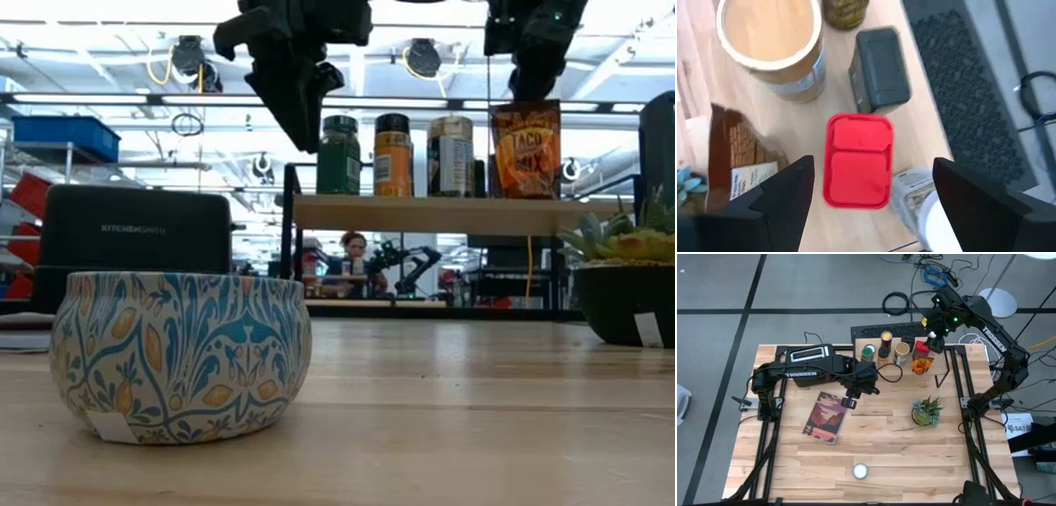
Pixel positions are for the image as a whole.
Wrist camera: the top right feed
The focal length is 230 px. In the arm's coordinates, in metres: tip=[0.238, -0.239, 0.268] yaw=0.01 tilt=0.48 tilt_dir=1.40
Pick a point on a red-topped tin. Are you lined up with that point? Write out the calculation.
Red-topped tin: pixel (858, 161)
Spot straight below the gripper: (867, 164)
Error right in the image ≈ -0.006 m
Error up in the image ≈ 0.002 m
Image right, in the arm's axes = (cos(yaw), sin(yaw)) = (cos(0.01), sin(0.01)) = (1.000, 0.010)
Image up, in the arm's axes = (-sin(yaw), cos(yaw)) = (-0.010, 1.000)
Move = error right · image right + error up · image up = -0.006 · (1.000, 0.010) + 0.002 · (-0.010, 1.000) = (-0.006, 0.002) m
New position = tip + move = (0.238, -0.239) + (-0.006, 0.002) = (0.232, -0.237) m
Length of the move = √((-0.006)² + 0.002²) = 0.006 m
Lined up (within 0.02 m)? 0.006 < 0.02, so yes
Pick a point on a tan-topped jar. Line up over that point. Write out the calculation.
Tan-topped jar: pixel (771, 35)
Spot straight below the gripper: (867, 164)
Error right in the image ≈ -0.056 m
Error up in the image ≈ 0.073 m
Image right, in the arm's axes = (cos(yaw), sin(yaw)) = (cos(0.01), sin(0.01)) = (1.000, 0.010)
Image up, in the arm's axes = (-sin(yaw), cos(yaw)) = (-0.010, 1.000)
Move = error right · image right + error up · image up = -0.056 · (1.000, 0.010) + 0.073 · (-0.010, 1.000) = (-0.057, 0.072) m
New position = tip + move = (0.238, -0.239) + (-0.057, 0.072) = (0.181, -0.167) m
Length of the move = √((-0.057)² + 0.072²) = 0.092 m
Lined up before moving (within 0.02 m)? 0.092 ≥ 0.02, so no
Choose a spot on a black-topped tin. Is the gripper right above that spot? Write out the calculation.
Black-topped tin: pixel (880, 66)
Spot straight below the gripper: (867, 164)
Error right in the image ≈ 0.012 m
Error up in the image ≈ 0.068 m
Image right, in the arm's axes = (cos(yaw), sin(yaw)) = (cos(0.01), sin(0.01)) = (1.000, 0.010)
Image up, in the arm's axes = (-sin(yaw), cos(yaw)) = (-0.010, 1.000)
Move = error right · image right + error up · image up = 0.012 · (1.000, 0.010) + 0.068 · (-0.010, 1.000) = (0.011, 0.068) m
New position = tip + move = (0.238, -0.239) + (0.011, 0.068) = (0.249, -0.171) m
Length of the move = √(0.011² + 0.068²) = 0.069 m
Lined up (within 0.02 m)? 0.069 ≥ 0.02, so no
